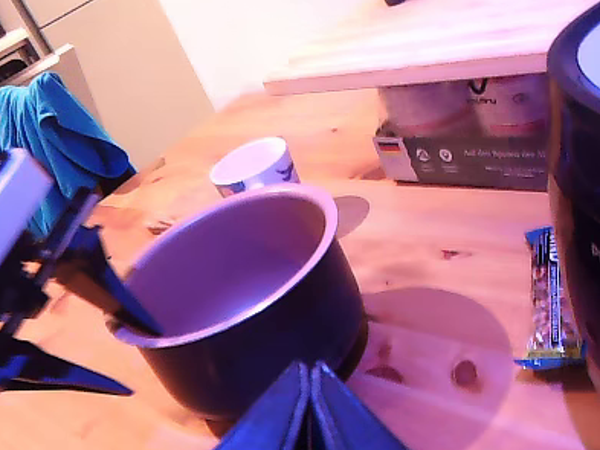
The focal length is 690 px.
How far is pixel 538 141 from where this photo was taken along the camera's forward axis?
57.8 cm

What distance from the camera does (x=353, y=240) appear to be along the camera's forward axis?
658mm

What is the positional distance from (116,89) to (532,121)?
1.645 meters

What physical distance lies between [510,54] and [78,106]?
2.300ft

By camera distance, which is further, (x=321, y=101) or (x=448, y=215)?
(x=321, y=101)

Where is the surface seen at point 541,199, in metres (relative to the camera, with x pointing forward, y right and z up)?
(0.596, 0.206, 0.022)

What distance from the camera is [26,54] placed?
2.049 metres

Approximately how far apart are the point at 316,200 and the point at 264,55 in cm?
67.4

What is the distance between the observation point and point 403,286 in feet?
1.865

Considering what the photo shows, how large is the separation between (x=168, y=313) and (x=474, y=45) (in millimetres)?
328

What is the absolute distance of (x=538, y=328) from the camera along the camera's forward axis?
45.3 cm

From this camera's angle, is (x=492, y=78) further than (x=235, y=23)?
No

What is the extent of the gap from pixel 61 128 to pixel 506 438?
0.811 metres

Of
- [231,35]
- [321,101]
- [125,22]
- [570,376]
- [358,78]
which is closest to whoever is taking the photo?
[570,376]

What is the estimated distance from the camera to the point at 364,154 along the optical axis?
2.641ft

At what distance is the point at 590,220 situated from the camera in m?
0.258

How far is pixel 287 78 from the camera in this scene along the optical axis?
0.703 m

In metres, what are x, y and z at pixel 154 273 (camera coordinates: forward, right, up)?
(0.531, -0.111, -0.038)

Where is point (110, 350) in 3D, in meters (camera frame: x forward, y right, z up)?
(0.660, -0.180, -0.120)

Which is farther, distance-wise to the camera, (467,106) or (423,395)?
(467,106)

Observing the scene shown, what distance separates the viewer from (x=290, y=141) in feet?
3.057

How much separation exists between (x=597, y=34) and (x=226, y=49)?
0.932 meters

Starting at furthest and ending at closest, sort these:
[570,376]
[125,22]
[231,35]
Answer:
[125,22] → [231,35] → [570,376]
